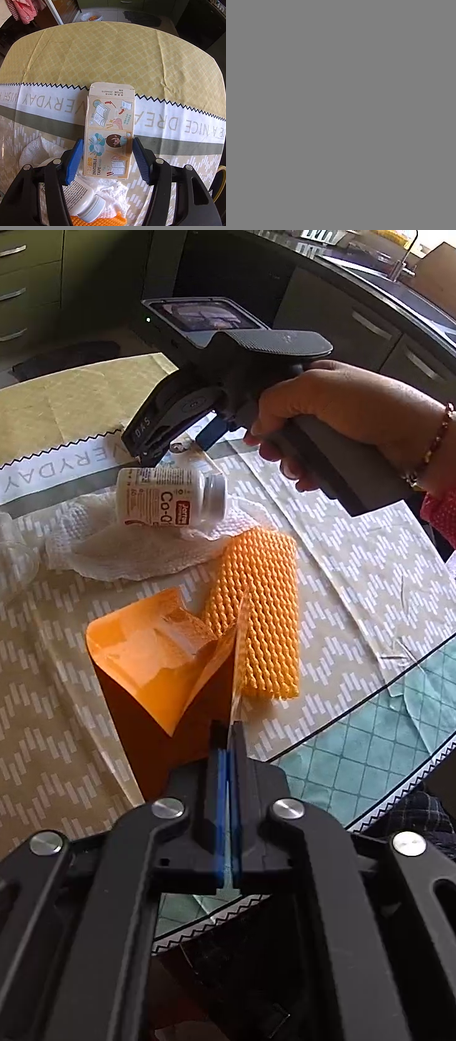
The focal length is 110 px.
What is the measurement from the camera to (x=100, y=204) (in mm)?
81

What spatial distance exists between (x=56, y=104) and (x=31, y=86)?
0.07 meters

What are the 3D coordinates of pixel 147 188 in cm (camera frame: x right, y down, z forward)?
(5.3, 11.0, 12.5)

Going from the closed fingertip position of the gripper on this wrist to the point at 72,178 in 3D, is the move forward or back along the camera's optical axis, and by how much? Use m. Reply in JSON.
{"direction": "back", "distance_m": 0.059}

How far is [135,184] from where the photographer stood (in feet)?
0.41

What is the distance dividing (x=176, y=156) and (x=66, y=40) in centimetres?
26.6

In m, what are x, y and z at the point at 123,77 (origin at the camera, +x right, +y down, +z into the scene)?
(0.014, -0.049, 0.140)

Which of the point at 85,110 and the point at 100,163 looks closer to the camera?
the point at 100,163

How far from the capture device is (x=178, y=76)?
0.460 feet

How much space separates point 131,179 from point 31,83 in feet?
0.73

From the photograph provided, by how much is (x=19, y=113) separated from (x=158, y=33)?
29.9cm

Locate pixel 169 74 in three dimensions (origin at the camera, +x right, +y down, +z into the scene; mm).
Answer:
(87, -59, 140)

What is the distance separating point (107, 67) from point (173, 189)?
22.1cm

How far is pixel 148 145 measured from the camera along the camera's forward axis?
13.1cm

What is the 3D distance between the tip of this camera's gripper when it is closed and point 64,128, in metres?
0.06

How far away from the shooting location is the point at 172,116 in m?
0.13

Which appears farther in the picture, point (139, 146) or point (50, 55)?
point (50, 55)

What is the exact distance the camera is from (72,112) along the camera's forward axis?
0.448 ft

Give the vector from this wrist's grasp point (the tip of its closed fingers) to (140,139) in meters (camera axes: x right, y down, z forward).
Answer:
(0.042, -0.005, 0.004)

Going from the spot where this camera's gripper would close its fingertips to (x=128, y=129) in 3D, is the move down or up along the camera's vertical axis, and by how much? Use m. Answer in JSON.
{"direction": "up", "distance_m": 0.020}

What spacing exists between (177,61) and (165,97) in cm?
7.7

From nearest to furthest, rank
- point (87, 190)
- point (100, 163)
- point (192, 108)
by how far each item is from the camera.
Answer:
point (87, 190), point (100, 163), point (192, 108)

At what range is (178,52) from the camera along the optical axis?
145mm

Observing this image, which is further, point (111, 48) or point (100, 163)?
point (111, 48)

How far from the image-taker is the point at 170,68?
141mm

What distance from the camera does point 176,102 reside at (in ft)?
0.45

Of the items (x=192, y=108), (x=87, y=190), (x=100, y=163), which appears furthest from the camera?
(x=192, y=108)
